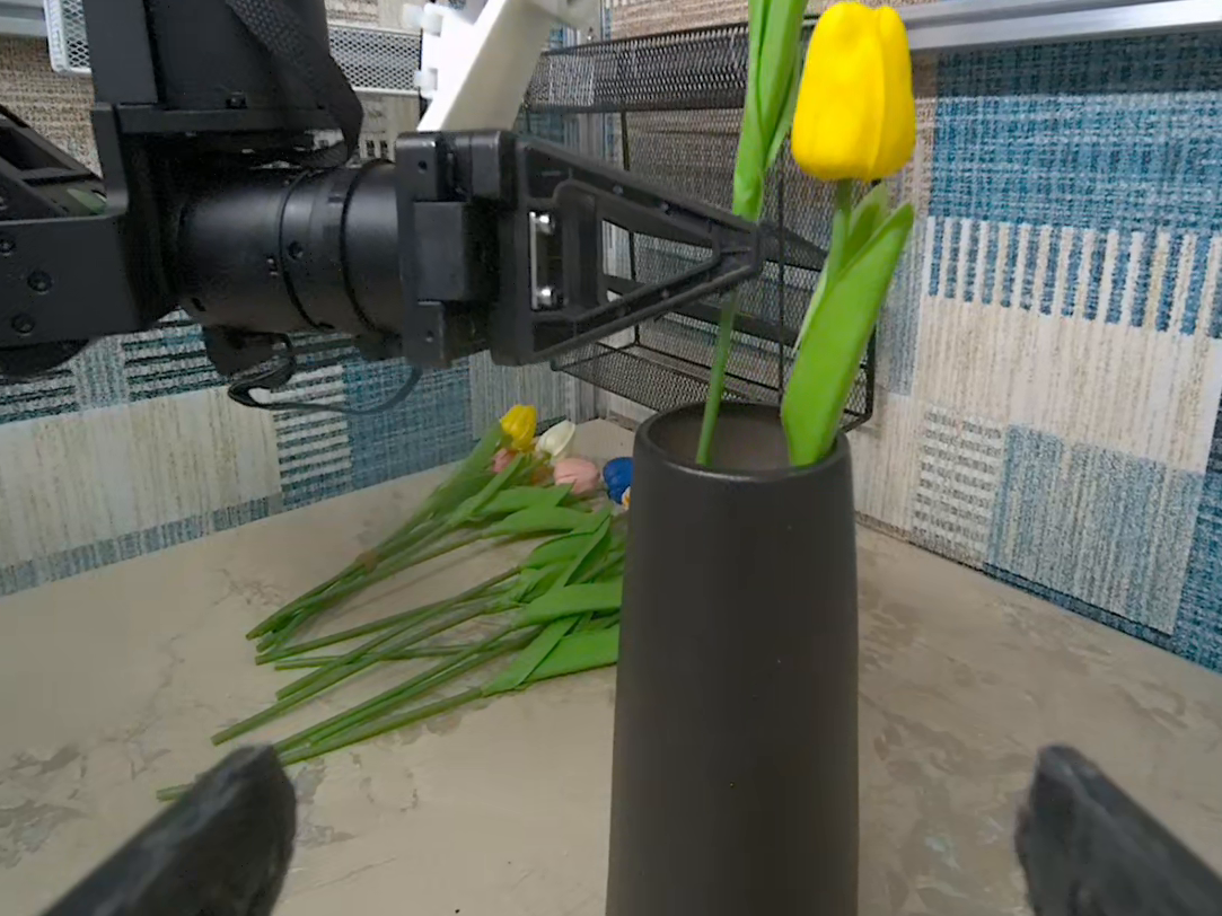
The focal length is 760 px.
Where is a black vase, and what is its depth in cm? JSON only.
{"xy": [730, 837], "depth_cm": 24.0}
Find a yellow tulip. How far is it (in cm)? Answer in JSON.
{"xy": [859, 80], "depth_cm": 19.4}
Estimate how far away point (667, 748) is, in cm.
24.2
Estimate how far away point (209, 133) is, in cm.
25.1
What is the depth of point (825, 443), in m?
0.23
